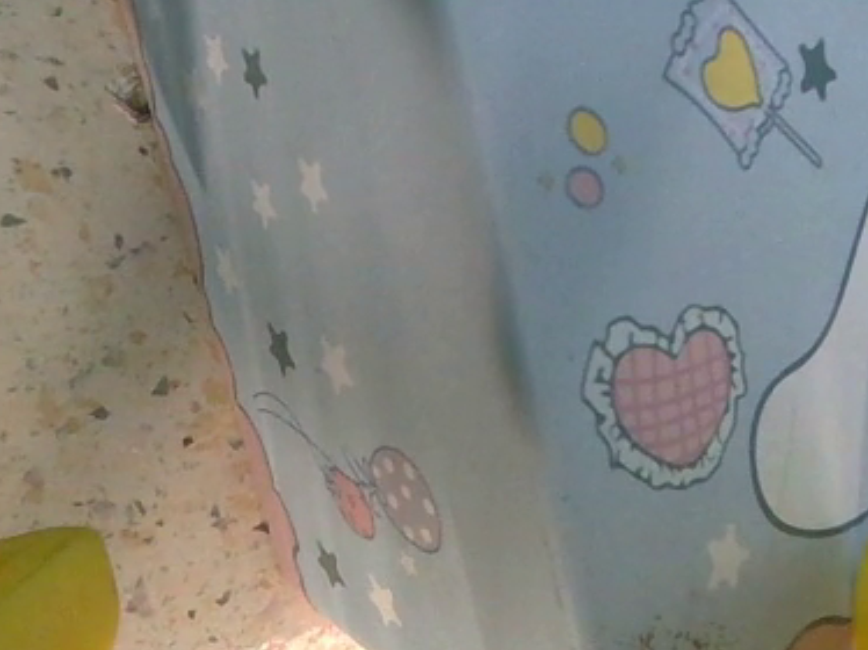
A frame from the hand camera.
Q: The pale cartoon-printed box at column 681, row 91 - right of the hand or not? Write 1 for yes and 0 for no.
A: 1
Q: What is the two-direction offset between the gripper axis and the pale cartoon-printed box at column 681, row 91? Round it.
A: Right by 2 cm, up by 5 cm
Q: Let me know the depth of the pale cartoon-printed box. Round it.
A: Approx. 8 cm
